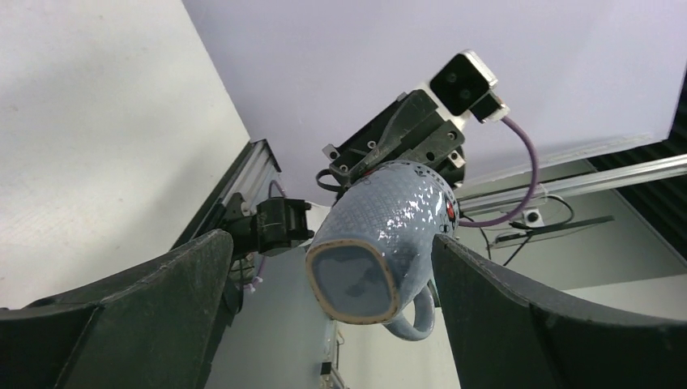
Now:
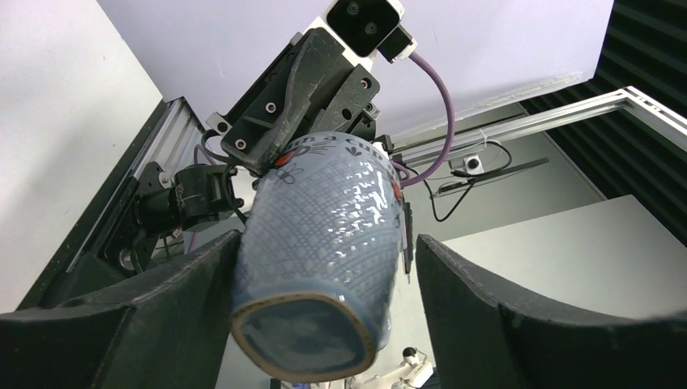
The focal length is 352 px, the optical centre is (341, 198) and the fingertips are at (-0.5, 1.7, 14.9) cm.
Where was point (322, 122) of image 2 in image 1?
[406, 157]
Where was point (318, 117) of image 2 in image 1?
[404, 153]
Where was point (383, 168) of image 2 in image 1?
[441, 190]
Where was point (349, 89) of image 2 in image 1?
[437, 138]
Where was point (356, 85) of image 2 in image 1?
[443, 135]
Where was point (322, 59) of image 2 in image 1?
[418, 112]
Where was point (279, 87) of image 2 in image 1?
[380, 129]
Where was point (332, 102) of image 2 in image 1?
[419, 145]
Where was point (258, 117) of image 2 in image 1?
[360, 149]
